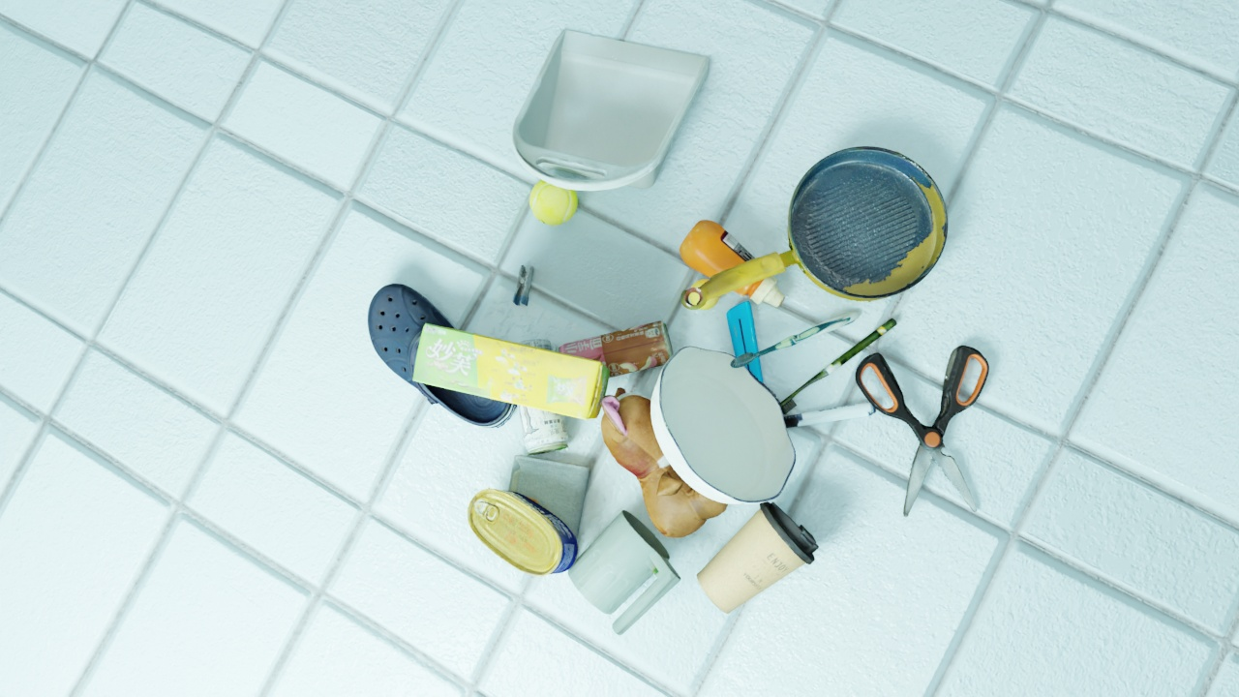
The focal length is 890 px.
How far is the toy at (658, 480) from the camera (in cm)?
108.6
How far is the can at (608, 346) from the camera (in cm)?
115.6
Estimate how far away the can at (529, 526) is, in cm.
110.7
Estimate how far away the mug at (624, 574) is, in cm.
109.1
